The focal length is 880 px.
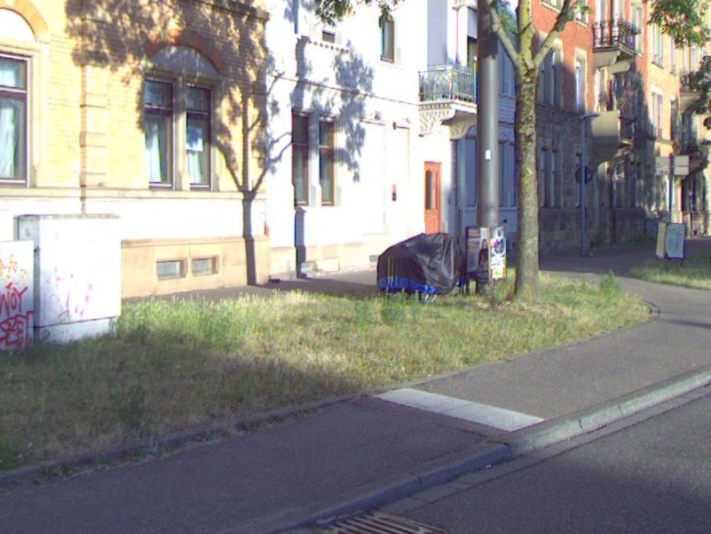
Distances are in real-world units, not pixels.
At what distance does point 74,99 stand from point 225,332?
19.3ft

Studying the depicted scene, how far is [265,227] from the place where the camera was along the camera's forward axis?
17465 millimetres

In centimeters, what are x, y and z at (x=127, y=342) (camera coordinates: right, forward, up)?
(-239, 907, -76)

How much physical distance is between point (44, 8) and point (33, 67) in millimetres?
881

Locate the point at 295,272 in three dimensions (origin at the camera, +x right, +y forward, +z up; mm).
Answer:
(-1301, 18507, -97)

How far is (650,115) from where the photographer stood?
4326 cm

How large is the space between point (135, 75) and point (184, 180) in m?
2.07

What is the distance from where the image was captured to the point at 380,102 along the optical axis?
21.5 meters

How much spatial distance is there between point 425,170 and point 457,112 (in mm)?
2275

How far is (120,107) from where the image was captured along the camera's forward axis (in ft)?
45.5

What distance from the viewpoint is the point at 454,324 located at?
10692 mm

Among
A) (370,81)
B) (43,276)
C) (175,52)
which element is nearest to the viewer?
(43,276)

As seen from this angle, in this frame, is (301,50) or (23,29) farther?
(301,50)

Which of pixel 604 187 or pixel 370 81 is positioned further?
pixel 604 187

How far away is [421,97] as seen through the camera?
23048 millimetres

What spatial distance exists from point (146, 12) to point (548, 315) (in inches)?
315

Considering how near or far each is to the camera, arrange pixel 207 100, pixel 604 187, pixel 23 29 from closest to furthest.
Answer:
pixel 23 29
pixel 207 100
pixel 604 187

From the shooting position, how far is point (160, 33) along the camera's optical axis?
14.6 m

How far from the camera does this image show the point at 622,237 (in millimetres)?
38567

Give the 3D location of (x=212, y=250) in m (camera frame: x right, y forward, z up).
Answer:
(-2.62, 15.92, 0.29)

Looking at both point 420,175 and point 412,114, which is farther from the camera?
point 420,175

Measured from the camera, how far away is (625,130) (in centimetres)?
3590

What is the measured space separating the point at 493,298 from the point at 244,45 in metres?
7.17
